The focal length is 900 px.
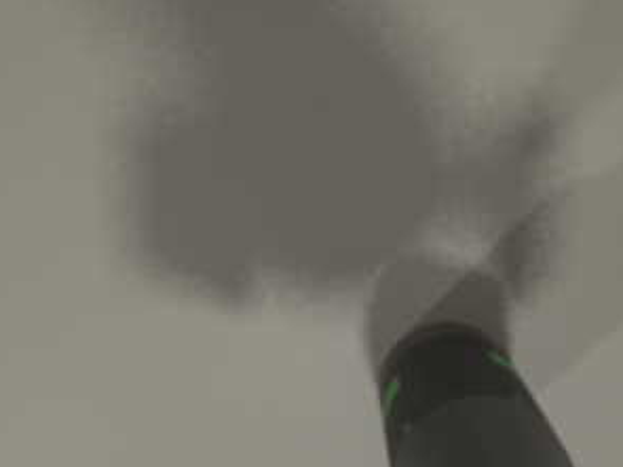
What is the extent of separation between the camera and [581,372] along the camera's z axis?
1.004ft

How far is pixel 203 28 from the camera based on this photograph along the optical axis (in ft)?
0.94

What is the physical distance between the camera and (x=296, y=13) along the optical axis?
286 mm

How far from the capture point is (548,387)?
307 millimetres

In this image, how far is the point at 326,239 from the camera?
299 mm

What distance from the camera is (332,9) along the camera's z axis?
0.28 m

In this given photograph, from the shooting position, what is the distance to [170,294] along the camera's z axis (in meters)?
0.30

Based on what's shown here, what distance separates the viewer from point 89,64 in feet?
0.95
